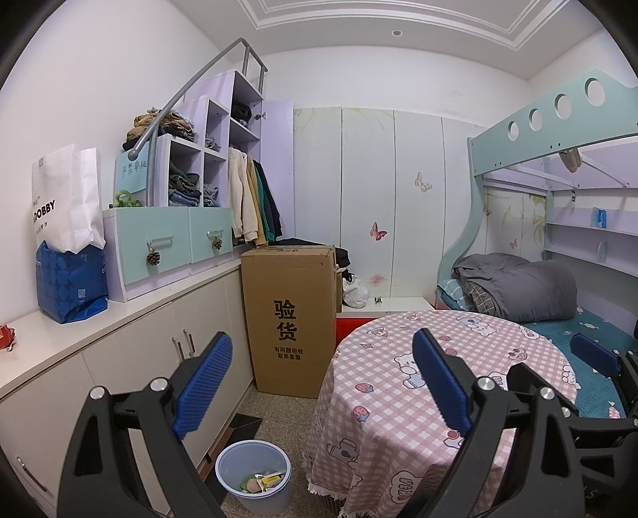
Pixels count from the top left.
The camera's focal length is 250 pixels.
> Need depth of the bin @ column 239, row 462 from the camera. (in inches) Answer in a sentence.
Its depth is about 25.2 inches.
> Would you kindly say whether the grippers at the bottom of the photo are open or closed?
Both grippers appear to be open.
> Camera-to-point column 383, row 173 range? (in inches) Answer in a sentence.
It's about 65.4 inches away.
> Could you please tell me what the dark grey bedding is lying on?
On the lower bed
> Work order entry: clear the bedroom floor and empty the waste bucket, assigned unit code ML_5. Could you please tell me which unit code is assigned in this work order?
ML_5
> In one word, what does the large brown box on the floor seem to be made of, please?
Cardboard
